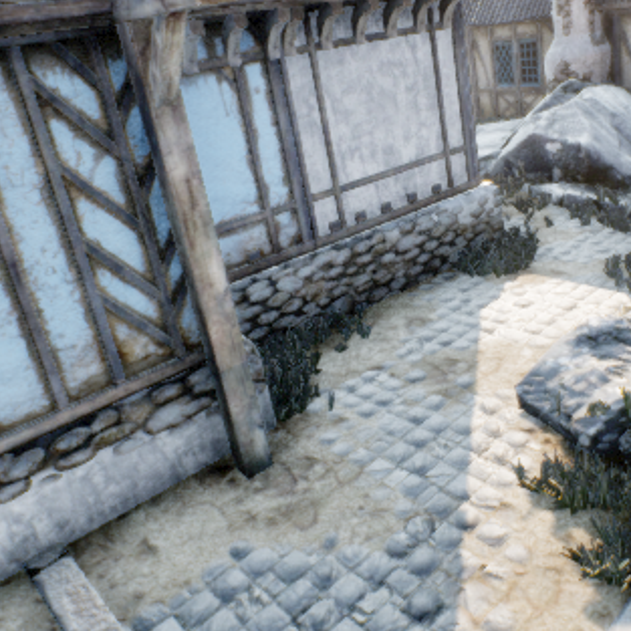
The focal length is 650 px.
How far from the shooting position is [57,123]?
5.01m

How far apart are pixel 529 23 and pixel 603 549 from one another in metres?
16.0

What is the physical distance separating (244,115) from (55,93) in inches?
107

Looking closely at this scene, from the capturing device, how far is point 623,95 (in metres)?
13.0

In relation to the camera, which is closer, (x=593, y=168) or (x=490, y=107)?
(x=593, y=168)

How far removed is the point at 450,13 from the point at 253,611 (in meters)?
7.44

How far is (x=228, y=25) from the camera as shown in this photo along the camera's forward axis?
22.0 feet

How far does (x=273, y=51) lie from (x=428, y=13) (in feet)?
8.20

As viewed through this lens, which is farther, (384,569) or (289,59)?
(289,59)

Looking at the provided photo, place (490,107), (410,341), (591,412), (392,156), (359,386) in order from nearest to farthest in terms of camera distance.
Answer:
1. (591,412)
2. (359,386)
3. (410,341)
4. (392,156)
5. (490,107)

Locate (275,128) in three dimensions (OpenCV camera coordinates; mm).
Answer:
(-455, -2257, 7603)

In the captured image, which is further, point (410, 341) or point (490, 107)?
point (490, 107)

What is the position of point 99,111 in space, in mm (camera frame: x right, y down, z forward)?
(-1632, -1600, 5120)

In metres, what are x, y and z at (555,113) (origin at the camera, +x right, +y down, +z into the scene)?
(4.79, -4.03, 11.92)

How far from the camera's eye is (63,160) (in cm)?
510

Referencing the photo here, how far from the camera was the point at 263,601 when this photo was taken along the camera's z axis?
495cm

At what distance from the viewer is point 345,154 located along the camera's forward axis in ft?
26.9

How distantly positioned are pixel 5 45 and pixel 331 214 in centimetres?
445

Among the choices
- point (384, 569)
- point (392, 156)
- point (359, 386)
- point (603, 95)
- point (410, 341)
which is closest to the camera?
point (384, 569)

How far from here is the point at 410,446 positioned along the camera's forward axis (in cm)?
605

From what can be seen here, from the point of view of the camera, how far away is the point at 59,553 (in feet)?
19.1

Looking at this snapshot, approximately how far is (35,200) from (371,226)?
460 cm

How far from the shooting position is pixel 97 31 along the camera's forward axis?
489 centimetres
